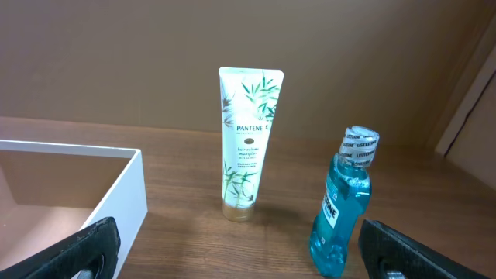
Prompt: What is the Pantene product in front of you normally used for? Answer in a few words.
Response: Hair care

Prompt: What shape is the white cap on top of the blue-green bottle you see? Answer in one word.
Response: Cylindrical

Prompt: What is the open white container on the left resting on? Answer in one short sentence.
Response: The open white container is on a brown wooden surface.

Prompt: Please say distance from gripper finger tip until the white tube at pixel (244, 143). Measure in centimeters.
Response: 21.7 centimetres.

